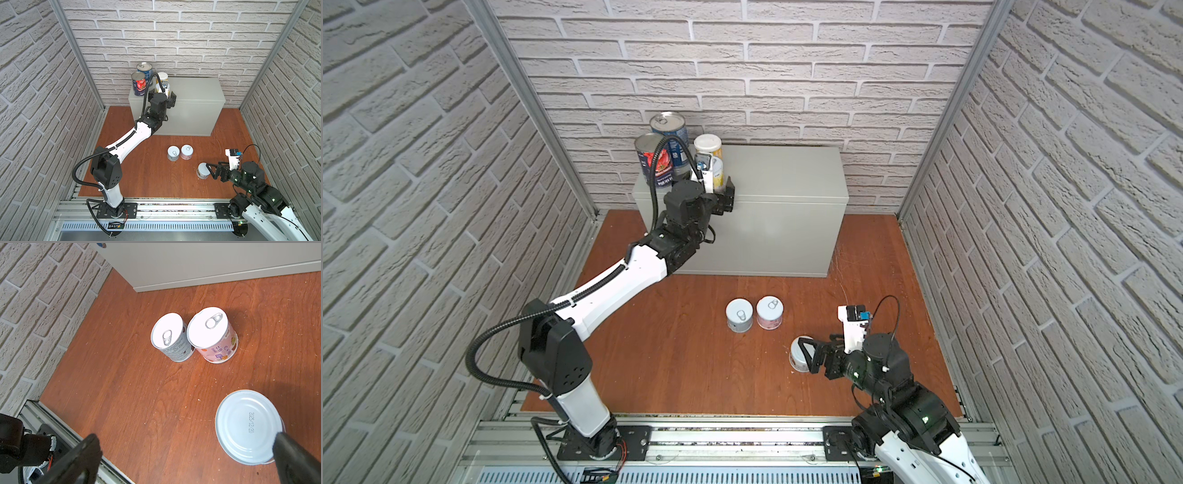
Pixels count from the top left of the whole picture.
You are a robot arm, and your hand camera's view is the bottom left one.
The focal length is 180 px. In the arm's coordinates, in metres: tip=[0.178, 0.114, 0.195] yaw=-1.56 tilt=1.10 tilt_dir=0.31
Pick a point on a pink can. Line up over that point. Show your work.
Pink can: pixel (213, 335)
Spot straight below the gripper: (245, 449)
Gap right in the picture: about -0.024 m
Gap up in the picture: about 0.150 m
Picture right, in the arm's axes = (cos(yaw), sin(yaw)) = (cos(-1.56), sin(-1.56)) = (0.011, -1.000)
Picture up, in the arm's axes = (-sin(yaw), cos(yaw)) = (1.000, 0.011)
Move = gap right * picture right + gap up * picture up = -0.024 * (0.011, -1.000) + 0.150 * (1.000, 0.011) = (0.150, 0.026) m
Goal = tip + move = (0.178, 0.114) + (0.150, 0.026) = (0.328, 0.140) m
Length of the move = sqrt(0.150^2 + 0.026^2) = 0.152 m
Lined up before the move (within 0.02 m)? 0.152 >= 0.02, so no
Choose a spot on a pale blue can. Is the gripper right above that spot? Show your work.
Pale blue can: pixel (172, 338)
Spot straight below the gripper: (245, 449)
Gap right in the picture: about -0.104 m
Gap up in the picture: about 0.173 m
Picture right, in the arm's axes = (cos(yaw), sin(yaw)) = (cos(-1.56), sin(-1.56)) = (0.011, -1.000)
Picture up, in the arm's axes = (-sin(yaw), cos(yaw)) = (1.000, 0.011)
Move = gap right * picture right + gap up * picture up = -0.104 * (0.011, -1.000) + 0.173 * (1.000, 0.011) = (0.172, 0.106) m
Goal = tip + move = (0.178, 0.114) + (0.172, 0.106) = (0.350, 0.220) m
Length of the move = sqrt(0.172^2 + 0.106^2) = 0.202 m
Lined up (within 0.02 m)? 0.202 >= 0.02, so no
